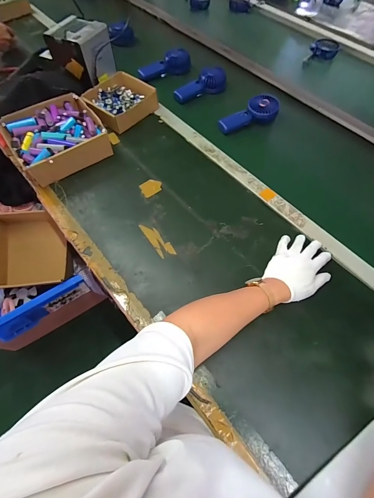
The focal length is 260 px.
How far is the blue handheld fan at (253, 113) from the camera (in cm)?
74.3
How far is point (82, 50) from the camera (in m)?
0.713
